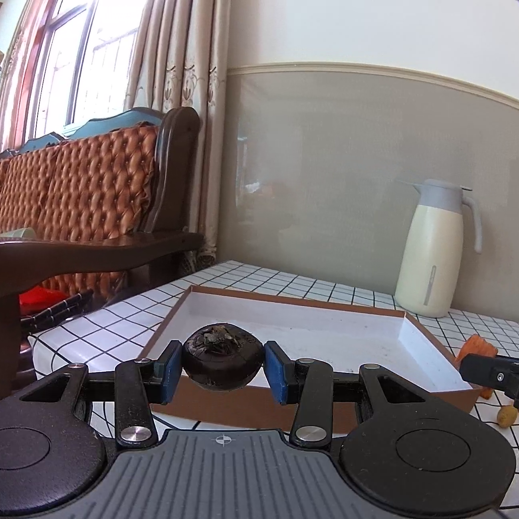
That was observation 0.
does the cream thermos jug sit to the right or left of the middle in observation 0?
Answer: right
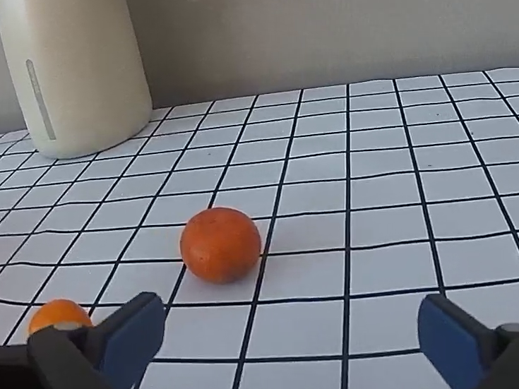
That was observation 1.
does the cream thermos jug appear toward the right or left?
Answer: left
